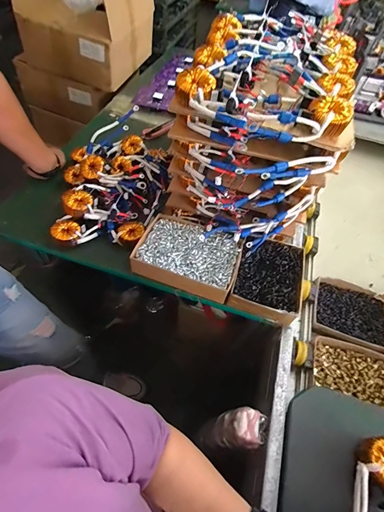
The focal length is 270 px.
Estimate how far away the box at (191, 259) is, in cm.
60.0
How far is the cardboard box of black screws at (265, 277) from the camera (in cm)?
58.1
